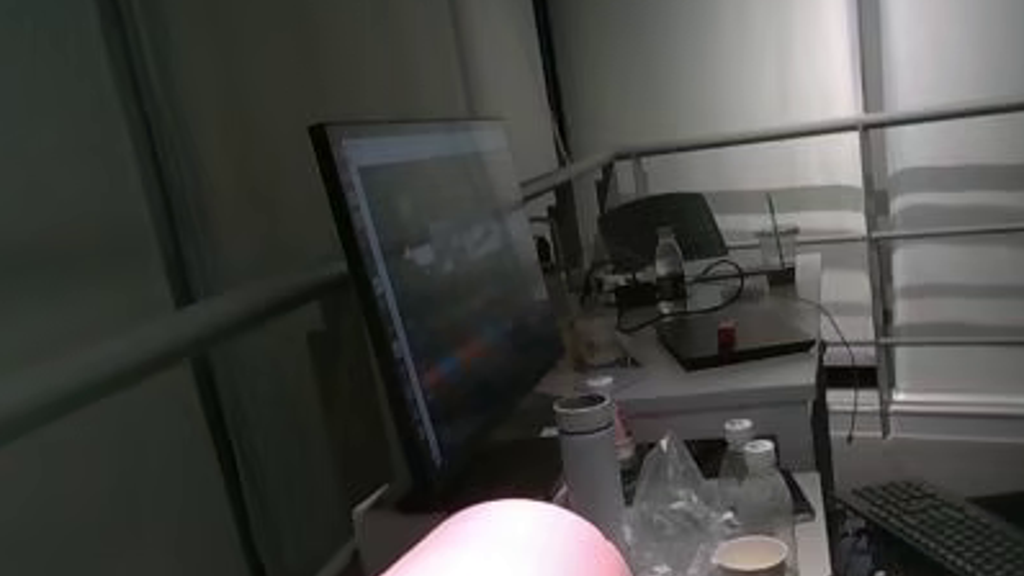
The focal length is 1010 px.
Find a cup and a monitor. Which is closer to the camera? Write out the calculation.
Cup: pixel (752, 564), depth ≈ 99.2 cm
Monitor: pixel (425, 194), depth ≈ 110.2 cm
Comparison: 99.2 < 110.2
Closer to the camera: cup
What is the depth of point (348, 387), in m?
1.28
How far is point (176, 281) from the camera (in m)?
1.25
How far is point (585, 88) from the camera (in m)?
3.13
